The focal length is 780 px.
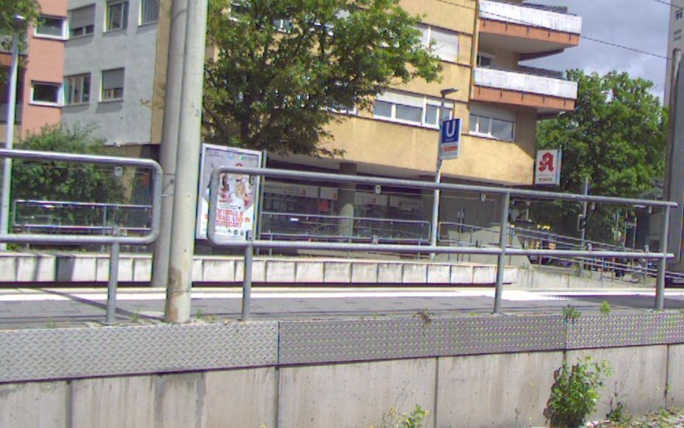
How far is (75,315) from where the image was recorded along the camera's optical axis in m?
4.45

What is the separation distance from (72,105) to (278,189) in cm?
937

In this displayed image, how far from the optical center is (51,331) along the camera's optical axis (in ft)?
13.3

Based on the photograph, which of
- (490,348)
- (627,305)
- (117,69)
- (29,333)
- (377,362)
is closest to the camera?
(29,333)

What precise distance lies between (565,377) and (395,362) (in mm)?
1538

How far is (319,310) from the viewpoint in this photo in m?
5.14

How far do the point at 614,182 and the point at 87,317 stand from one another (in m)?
38.0

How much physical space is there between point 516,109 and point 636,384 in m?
29.0

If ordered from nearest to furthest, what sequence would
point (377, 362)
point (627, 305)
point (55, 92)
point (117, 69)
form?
point (377, 362), point (627, 305), point (117, 69), point (55, 92)

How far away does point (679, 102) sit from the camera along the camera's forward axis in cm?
671

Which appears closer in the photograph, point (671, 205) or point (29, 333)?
point (29, 333)

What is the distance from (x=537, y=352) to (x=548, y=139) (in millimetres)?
36321

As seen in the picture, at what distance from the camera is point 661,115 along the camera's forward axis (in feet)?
22.4

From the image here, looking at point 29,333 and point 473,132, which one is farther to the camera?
point 473,132

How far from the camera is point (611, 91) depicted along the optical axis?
4339 cm

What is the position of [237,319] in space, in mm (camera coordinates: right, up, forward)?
(-609, -597, 4559)

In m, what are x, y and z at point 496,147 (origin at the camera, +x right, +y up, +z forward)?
(6.71, 2.78, 33.69)

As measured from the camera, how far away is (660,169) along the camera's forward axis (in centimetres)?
676

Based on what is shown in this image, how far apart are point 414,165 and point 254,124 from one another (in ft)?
24.0

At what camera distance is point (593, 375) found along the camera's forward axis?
591cm

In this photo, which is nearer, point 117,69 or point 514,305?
point 514,305

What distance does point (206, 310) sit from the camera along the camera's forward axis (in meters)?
4.67

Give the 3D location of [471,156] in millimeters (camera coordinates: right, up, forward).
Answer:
(5546, 2345, 33118)
